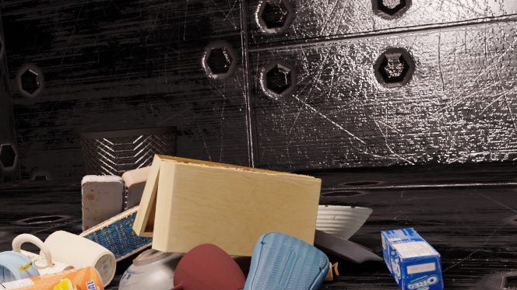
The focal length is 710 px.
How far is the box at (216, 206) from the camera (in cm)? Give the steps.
Edges: (140, 201), (315, 226)
Real span ≈ 26.0 cm
Span in the image = √((315 - 140)² + (226 - 201)²) = 177 px
Depth = focal length × real span / span in the image = 710 × 26.0 / 177 = 104.3 cm
